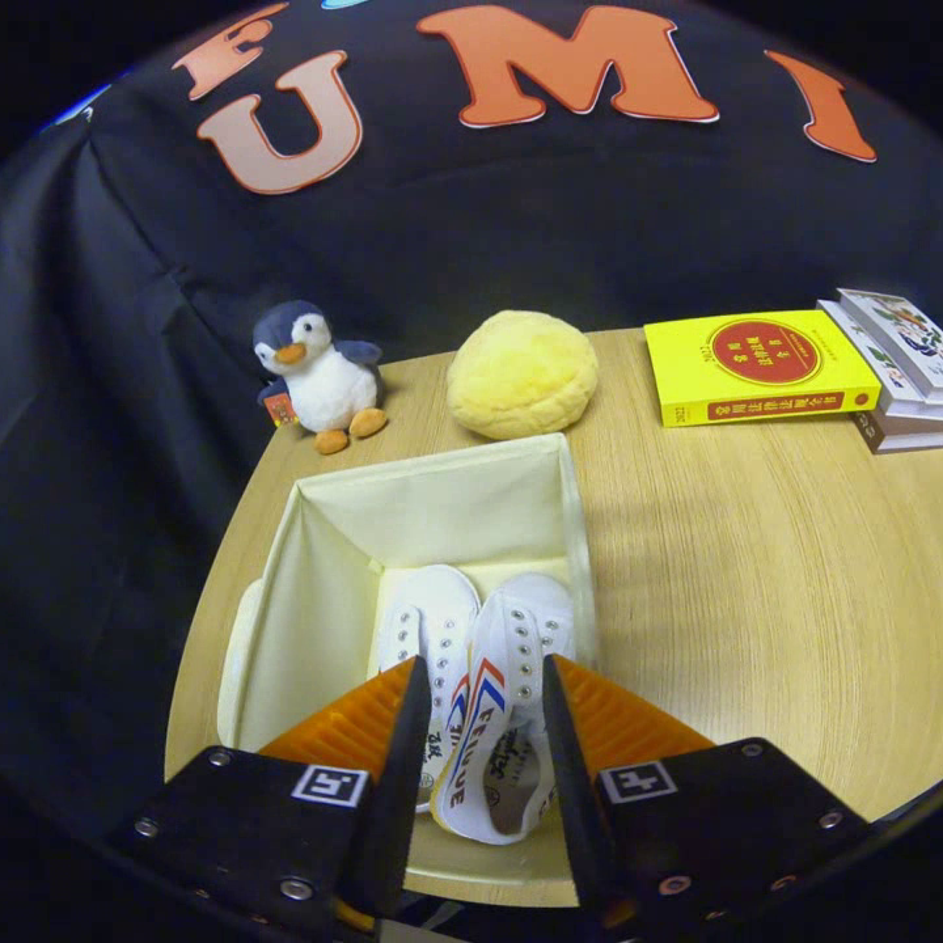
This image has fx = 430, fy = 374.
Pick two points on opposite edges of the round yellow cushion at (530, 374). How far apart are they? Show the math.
Actual span ~ 15.4 cm
Edges: (447, 374), (596, 374)
Apparent span = 596 - 447 = 149 px
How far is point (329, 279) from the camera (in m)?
0.654
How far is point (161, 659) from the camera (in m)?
0.671
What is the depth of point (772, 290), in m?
0.503
